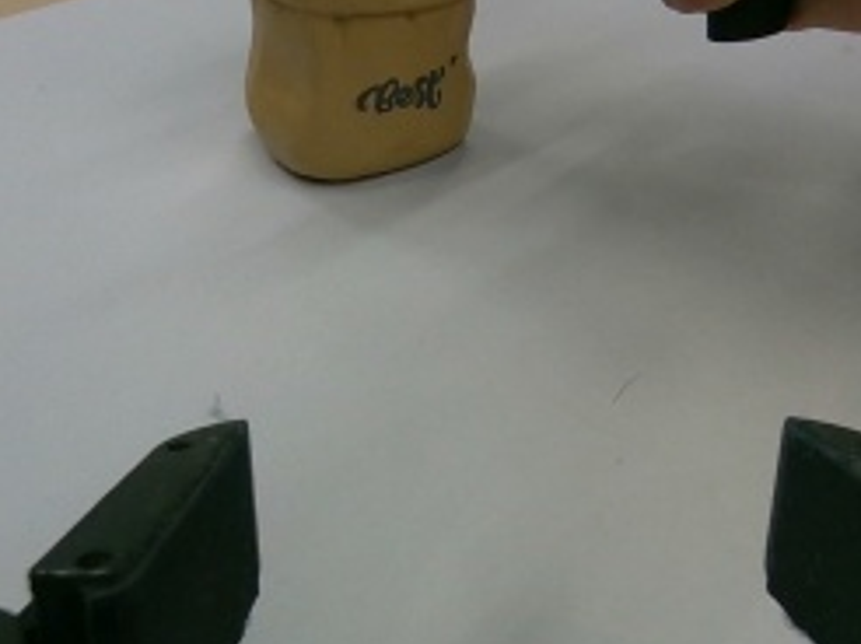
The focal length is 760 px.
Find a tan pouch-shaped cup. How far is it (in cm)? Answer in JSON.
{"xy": [358, 89], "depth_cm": 24.6}
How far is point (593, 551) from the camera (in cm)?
18.0
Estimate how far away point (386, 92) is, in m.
0.250
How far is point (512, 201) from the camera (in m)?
0.274
